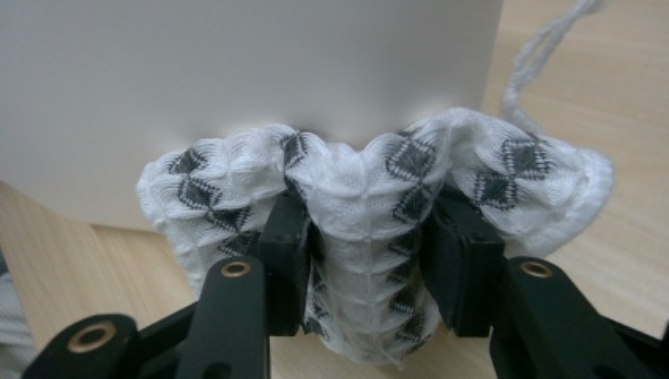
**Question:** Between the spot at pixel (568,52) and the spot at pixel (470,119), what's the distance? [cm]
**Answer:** 19.9 centimetres.

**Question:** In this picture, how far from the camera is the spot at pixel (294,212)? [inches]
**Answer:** 3.3 inches.

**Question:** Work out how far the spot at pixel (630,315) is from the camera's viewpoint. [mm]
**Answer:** 126 millimetres.

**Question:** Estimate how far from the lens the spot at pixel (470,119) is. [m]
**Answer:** 0.080 metres.

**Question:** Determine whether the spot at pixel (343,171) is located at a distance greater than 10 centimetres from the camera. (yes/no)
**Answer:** No.

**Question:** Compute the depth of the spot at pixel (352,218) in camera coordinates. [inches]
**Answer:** 3.0 inches.

